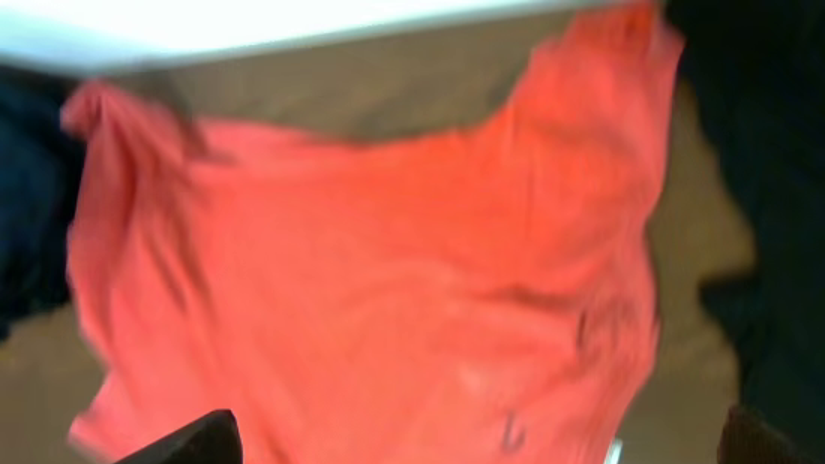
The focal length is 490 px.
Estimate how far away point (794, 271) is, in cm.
37.6
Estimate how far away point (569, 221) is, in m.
0.437
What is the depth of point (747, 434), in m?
0.086
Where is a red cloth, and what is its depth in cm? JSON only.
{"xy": [384, 295], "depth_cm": 46.6}
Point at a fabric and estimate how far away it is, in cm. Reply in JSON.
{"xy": [41, 156], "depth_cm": 47.1}
